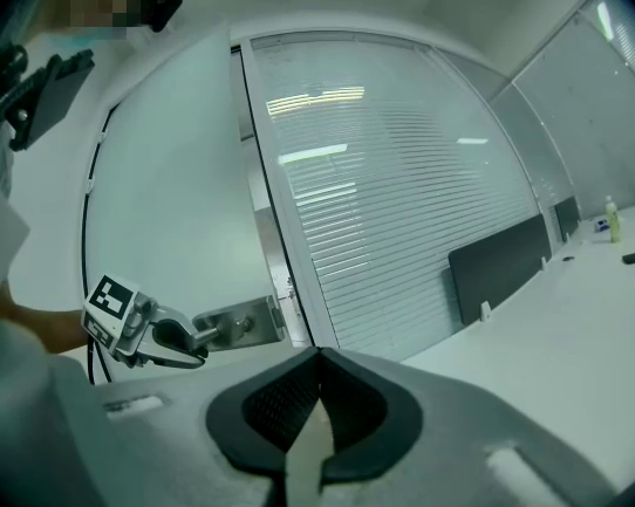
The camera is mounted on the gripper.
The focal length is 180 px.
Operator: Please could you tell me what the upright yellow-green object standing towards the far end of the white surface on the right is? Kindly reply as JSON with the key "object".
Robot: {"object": "bottle"}
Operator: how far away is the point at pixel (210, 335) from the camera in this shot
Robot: 24.1 cm
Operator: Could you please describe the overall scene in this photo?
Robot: This is a wide, distorted view of a bright indoor room, with a dark-tipped gripper at the bottom and a pale door standing slightly open on the left. Someone's arm reaches in beside a device near the door's metal fitting. Beyond are a large glass panel with horizontal blinds and, on the right, a long white desk with dark divider panels.
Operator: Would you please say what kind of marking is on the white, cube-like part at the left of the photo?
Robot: It has black-and-white square markers, like printed fiducial tags.
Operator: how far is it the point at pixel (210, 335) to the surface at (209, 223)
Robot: 33.3 cm
